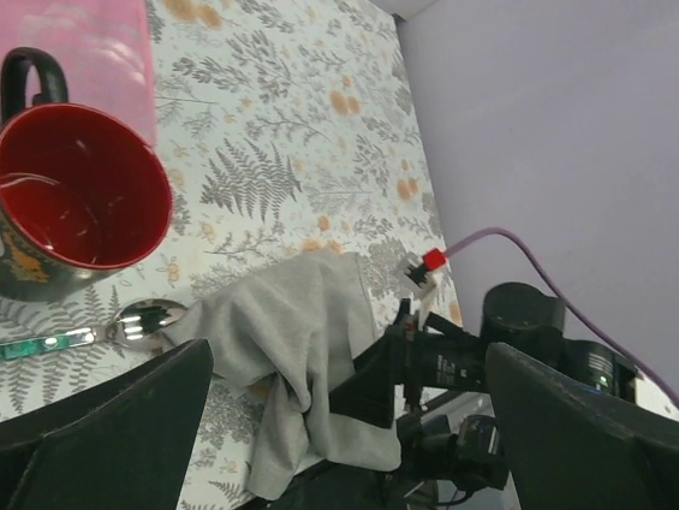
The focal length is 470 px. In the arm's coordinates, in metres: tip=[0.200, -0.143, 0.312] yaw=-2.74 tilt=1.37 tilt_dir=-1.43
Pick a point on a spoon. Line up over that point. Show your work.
Spoon: pixel (135, 327)
Going straight down, the gripper lands at: (18, 412)
Offset right in the picture ≈ 0.064 m
Offset up in the picture ≈ 0.074 m
Picture right, in the arm's axes = (cos(yaw), sin(yaw)) = (cos(-2.74), sin(-2.74)) = (-0.920, -0.391)
Picture up, in the arm's axes = (-sin(yaw), cos(yaw)) = (0.391, -0.920)
Move = offset right * picture right + offset up * picture up = 0.064 * (-0.920, -0.391) + 0.074 * (0.391, -0.920) = (-0.030, -0.093) m
Goal = tip + move = (0.200, -0.143) + (-0.030, -0.093) = (0.170, -0.236) m
Distance to move = sqrt((-0.030)^2 + (-0.093)^2) = 0.098 m
Lined up already (within 0.02 m)? 0.098 >= 0.02, so no
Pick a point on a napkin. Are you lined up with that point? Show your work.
Napkin: pixel (290, 325)
Going straight down, the gripper lands at: (18, 412)
Offset right in the picture ≈ 0.170 m
Offset up in the picture ≈ 0.089 m
Picture right, in the arm's axes = (cos(yaw), sin(yaw)) = (cos(-2.74), sin(-2.74)) = (-0.920, -0.391)
Picture up, in the arm's axes = (-sin(yaw), cos(yaw)) = (0.391, -0.920)
Move = offset right * picture right + offset up * picture up = 0.170 * (-0.920, -0.391) + 0.089 * (0.391, -0.920) = (-0.122, -0.148) m
Goal = tip + move = (0.200, -0.143) + (-0.122, -0.148) = (0.078, -0.291) m
Distance to move = sqrt((-0.122)^2 + (-0.148)^2) = 0.192 m
Lined up (within 0.02 m)? 0.192 >= 0.02, so no
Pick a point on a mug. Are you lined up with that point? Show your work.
Mug: pixel (73, 191)
Going straight down, the gripper lands at: (18, 412)
Offset right in the picture ≈ -0.007 m, ignoring height (the point only appears right of the landing spot because of the viewpoint)
Offset up in the picture ≈ 0.166 m
Picture right, in the arm's axes = (cos(yaw), sin(yaw)) = (cos(-2.74), sin(-2.74)) = (-0.920, -0.391)
Picture up, in the arm's axes = (-sin(yaw), cos(yaw)) = (0.391, -0.920)
Move = offset right * picture right + offset up * picture up = -0.007 * (-0.920, -0.391) + 0.166 * (0.391, -0.920) = (0.071, -0.150) m
Goal = tip + move = (0.200, -0.143) + (0.071, -0.150) = (0.271, -0.293) m
Distance to move = sqrt(0.071^2 + (-0.150)^2) = 0.166 m
Lined up (within 0.02 m)? 0.166 >= 0.02, so no
